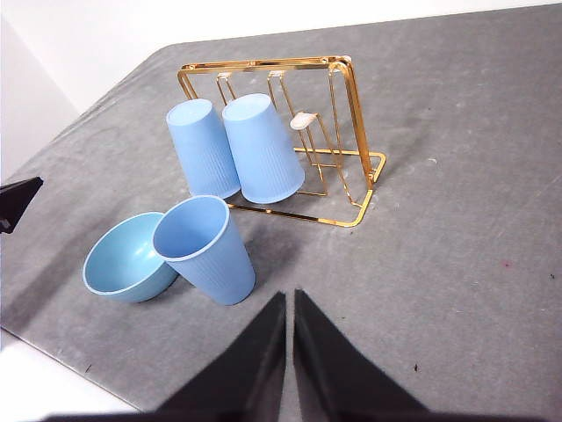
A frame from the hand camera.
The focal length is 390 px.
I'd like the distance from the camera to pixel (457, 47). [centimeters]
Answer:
~64.3 cm.
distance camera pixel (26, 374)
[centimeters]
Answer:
~46.5 cm.
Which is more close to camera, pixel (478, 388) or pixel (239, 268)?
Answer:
Pixel (478, 388).
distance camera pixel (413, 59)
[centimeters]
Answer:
~66.2 cm.
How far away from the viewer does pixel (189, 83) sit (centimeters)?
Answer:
~51.0 cm.
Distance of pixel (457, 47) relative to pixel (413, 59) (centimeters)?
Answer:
~6.8 cm.
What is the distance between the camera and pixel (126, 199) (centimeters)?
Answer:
~65.3 cm.
